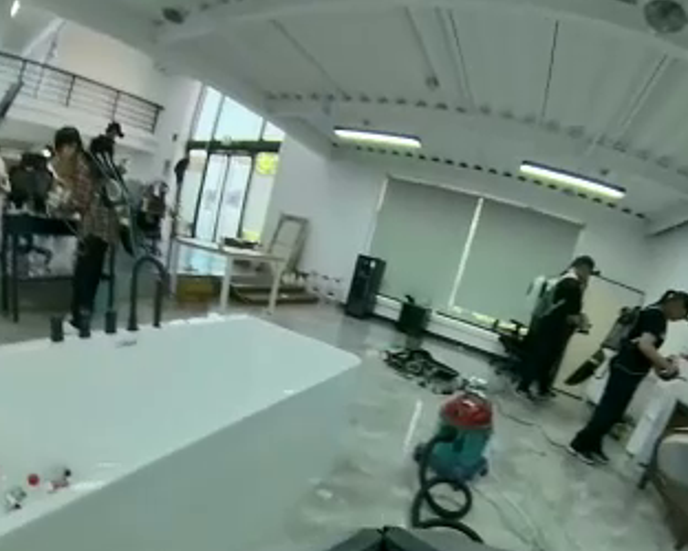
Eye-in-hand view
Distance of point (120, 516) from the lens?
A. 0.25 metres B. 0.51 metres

B. 0.51 metres

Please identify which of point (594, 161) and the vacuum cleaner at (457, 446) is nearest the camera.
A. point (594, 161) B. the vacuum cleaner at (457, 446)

B. the vacuum cleaner at (457, 446)

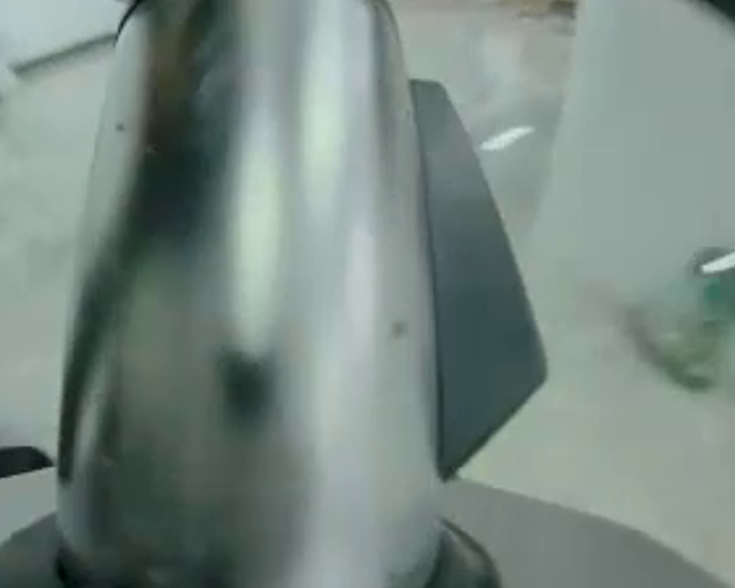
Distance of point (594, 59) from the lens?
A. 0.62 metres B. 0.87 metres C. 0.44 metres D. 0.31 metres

C. 0.44 metres

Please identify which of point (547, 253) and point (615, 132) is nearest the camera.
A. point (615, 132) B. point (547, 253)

A. point (615, 132)

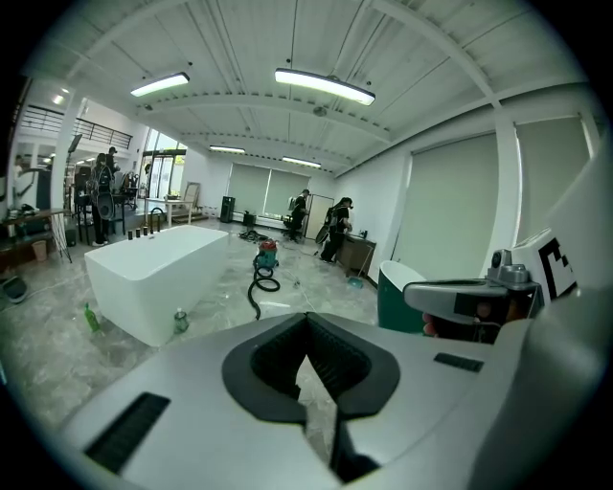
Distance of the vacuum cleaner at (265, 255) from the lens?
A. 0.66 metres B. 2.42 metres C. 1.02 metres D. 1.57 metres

B. 2.42 metres

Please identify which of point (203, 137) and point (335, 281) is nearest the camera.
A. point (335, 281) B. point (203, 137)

A. point (335, 281)

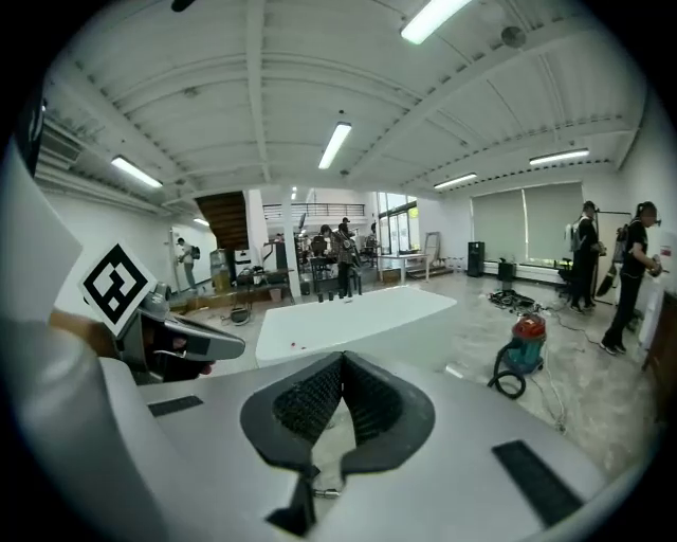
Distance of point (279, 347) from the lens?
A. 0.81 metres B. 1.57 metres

A. 0.81 metres

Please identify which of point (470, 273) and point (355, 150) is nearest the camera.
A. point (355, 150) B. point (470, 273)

A. point (355, 150)

